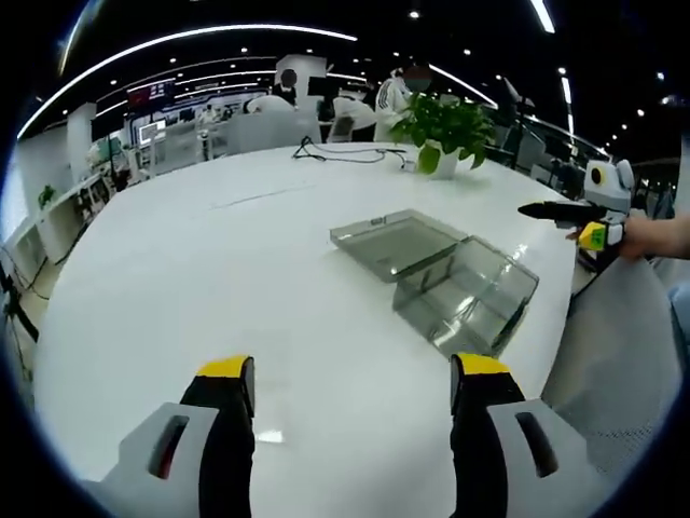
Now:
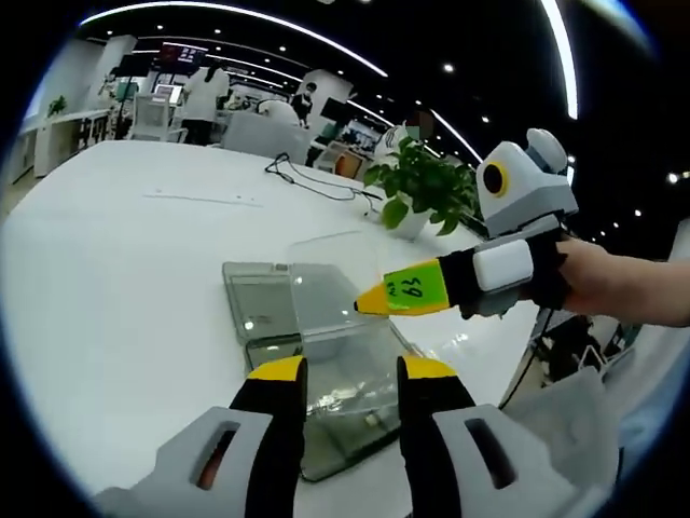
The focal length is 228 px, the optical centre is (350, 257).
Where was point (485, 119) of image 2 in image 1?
[467, 52]
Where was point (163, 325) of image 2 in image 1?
[299, 300]
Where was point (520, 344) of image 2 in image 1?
[569, 248]
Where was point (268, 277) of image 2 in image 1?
[371, 232]
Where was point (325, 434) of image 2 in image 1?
[468, 332]
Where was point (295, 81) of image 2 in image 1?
[269, 74]
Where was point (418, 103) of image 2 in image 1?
[396, 54]
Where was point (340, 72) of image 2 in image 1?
[309, 51]
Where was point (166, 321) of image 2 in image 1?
[300, 295]
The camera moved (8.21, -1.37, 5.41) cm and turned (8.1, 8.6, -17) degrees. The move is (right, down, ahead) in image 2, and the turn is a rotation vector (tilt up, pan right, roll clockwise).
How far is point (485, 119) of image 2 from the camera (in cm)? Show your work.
Match in image 1: (467, 52)
Lens distortion: too large to triangulate
Depth ≈ 326.5 cm
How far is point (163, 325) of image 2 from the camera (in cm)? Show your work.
Match in image 1: (299, 300)
Lens distortion: too large to triangulate
Depth ≈ 15.9 cm
